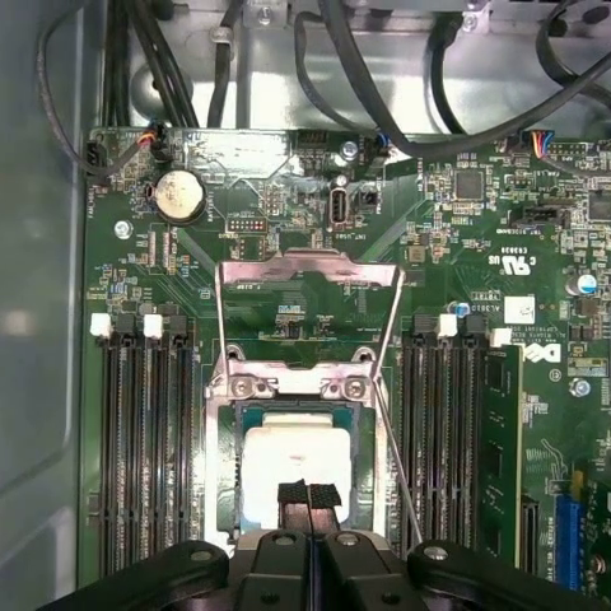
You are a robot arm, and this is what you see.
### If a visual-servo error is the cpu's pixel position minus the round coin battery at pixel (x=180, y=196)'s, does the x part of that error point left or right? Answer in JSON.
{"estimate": "right"}

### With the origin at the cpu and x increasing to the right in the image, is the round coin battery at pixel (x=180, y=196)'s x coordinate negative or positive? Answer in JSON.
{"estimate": "negative"}

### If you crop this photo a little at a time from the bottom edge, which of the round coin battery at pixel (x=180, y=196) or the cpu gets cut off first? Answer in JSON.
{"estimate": "the cpu"}

